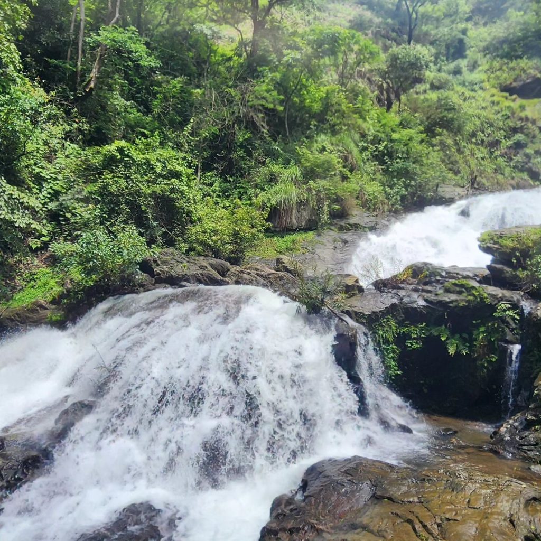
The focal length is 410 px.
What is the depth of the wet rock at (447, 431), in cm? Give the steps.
Edge pixels: (437, 432), (458, 431)
Real span ~ 39.4 cm
Span in the image = sqrt((458 - 437)**2 + (432 - 431)**2) = 21 px
Depth = focal length * real span / span in the image = 410 * 39.4 / 21 = 769.2 cm
